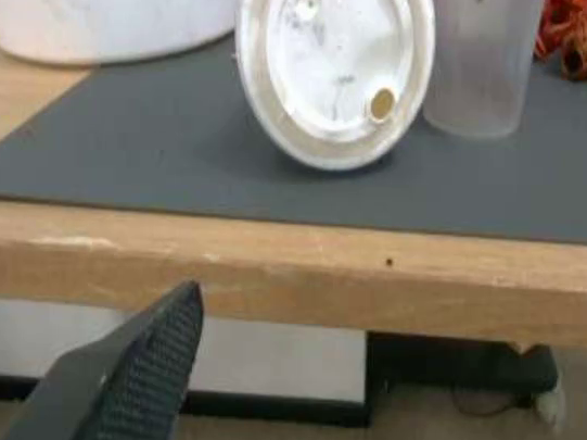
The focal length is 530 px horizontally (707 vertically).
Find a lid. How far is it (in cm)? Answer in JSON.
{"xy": [336, 23], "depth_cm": 22.4}
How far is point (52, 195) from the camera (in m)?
0.232
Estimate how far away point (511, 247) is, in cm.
21.4
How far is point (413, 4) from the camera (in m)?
0.233
